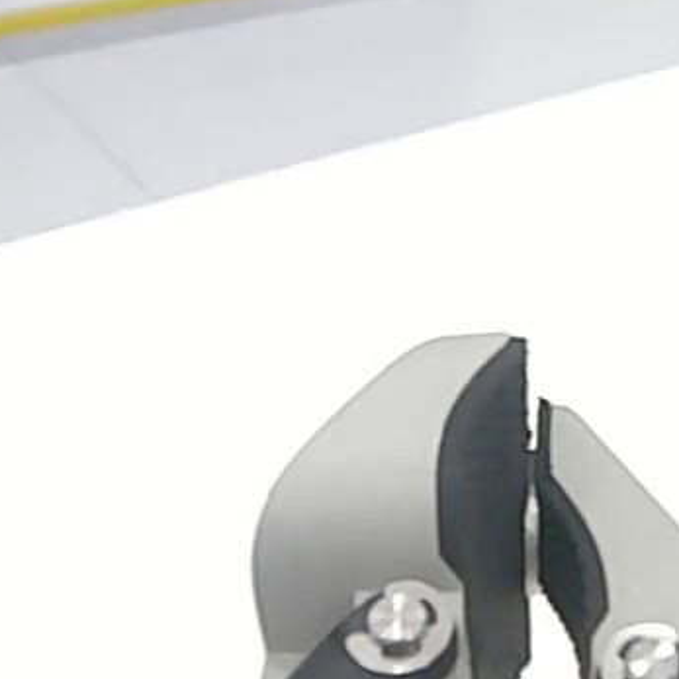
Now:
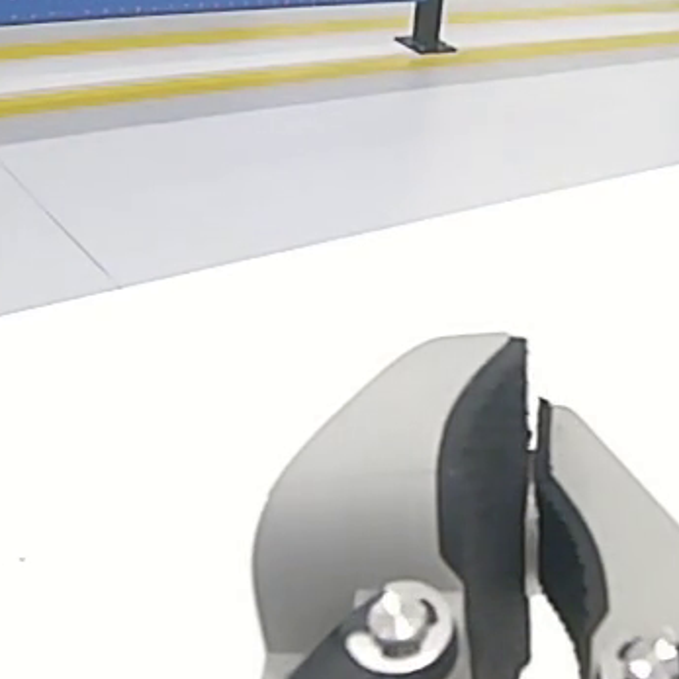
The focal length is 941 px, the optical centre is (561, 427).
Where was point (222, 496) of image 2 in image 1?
[235, 423]
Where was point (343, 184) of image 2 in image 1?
[379, 88]
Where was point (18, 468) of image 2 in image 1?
[31, 399]
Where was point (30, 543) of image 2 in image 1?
[43, 475]
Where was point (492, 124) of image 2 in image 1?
[531, 19]
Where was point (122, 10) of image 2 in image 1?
out of view
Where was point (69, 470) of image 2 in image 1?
[81, 400]
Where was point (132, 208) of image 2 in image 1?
[167, 120]
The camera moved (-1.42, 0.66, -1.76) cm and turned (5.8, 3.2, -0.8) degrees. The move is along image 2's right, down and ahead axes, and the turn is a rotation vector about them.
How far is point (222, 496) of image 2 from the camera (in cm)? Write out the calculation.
Same point in image 1: (235, 423)
Lens distortion: small
Corrected for the turn = (235, 423) rotated by (-5.8, -3.2, 0.8) degrees = (173, 514)
Parallax in x = 173 − 222 = -49 px
Pixels from centre = 173 − 561 = -388 px
Depth = (focal length × move right − pixels from centre × move ahead) ÷ parallax = (941 × (-1.42) − (-388) × (-1.76)) ÷ (-49) = (-1336.22 − 682.88) ÷ (-49) = -2019.1 ÷ (-49) = 41.2 cm
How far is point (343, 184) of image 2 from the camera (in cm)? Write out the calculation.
Same point in image 1: (379, 88)
Lens distortion: small
Corrected for the turn = (379, 88) rotated by (-5.8, -3.2, 0.8) degrees = (334, 186)
Parallax in x = 334 − 343 = -9 px, too small to triangulate
Depth ≈ 192.3 cm
